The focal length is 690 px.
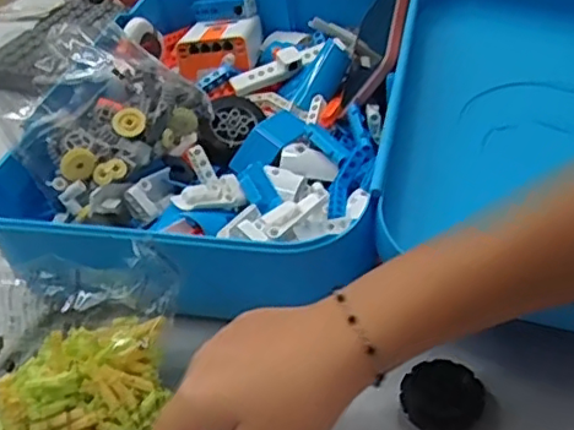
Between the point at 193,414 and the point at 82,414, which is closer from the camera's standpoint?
the point at 193,414

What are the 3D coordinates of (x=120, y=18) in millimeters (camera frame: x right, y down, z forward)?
(-156, -186, 656)

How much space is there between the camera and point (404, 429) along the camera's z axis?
0.406 m

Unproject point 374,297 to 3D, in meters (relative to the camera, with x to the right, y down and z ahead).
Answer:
(0.041, 0.038, 0.322)

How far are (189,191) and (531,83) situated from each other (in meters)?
0.311

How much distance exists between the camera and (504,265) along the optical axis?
314 mm

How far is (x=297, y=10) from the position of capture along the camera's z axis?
28.15 inches

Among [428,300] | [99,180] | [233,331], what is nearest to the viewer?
[428,300]

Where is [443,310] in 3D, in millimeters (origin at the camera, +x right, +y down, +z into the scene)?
(72, 44, 313)

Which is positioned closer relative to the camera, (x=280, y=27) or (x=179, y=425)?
(x=179, y=425)

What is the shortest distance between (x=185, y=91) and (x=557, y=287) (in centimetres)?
34.1

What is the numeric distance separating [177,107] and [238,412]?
11.78 inches

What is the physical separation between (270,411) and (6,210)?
10.74 inches

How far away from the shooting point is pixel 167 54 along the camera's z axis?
0.688 metres

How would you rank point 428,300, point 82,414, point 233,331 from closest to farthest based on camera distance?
point 428,300, point 233,331, point 82,414

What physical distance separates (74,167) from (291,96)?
0.226 metres

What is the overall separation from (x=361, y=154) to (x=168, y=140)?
0.504 ft

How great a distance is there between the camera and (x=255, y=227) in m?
0.465

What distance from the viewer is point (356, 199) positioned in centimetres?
50.5

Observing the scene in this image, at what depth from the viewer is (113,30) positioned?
0.577 m

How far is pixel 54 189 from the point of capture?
50.9 cm

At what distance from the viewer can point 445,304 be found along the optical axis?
0.312 meters

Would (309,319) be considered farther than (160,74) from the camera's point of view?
No
